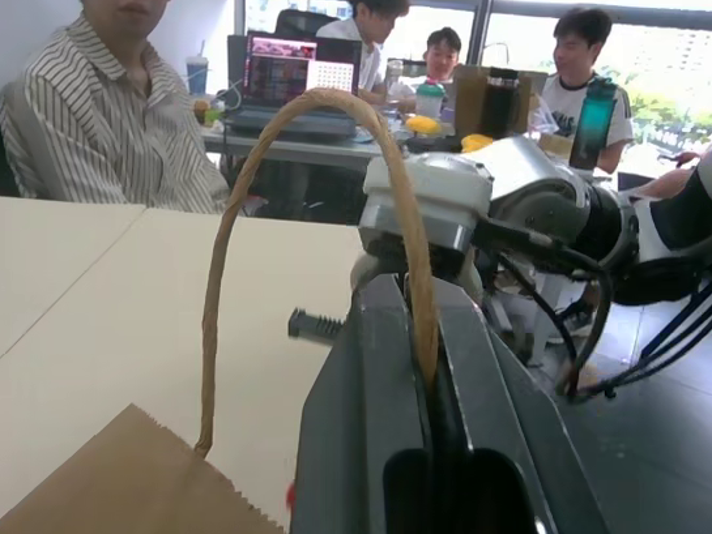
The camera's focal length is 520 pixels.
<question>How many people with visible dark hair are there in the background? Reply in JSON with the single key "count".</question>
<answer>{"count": 3}</answer>
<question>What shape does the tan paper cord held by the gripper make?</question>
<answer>It makes a tall arch, like an upside-down U.</answer>
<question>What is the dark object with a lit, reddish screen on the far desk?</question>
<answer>A laptop</answer>
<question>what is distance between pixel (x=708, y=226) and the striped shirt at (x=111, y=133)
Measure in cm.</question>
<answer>approx. 85.9 cm</answer>
